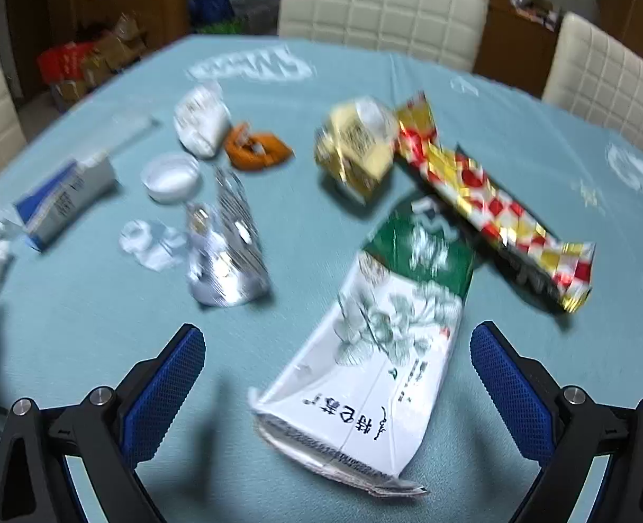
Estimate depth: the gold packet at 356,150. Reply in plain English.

The gold packet at 356,150 sits 19.5 centimeters from the camera.

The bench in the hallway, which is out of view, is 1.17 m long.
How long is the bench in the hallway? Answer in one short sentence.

The bench in the hallway is 1.17 m long.

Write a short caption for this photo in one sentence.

A robot gripper reaches over a table scattered with empty wrappers and packets.

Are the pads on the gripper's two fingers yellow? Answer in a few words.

No, they are blue.

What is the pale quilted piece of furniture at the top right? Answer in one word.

Chair

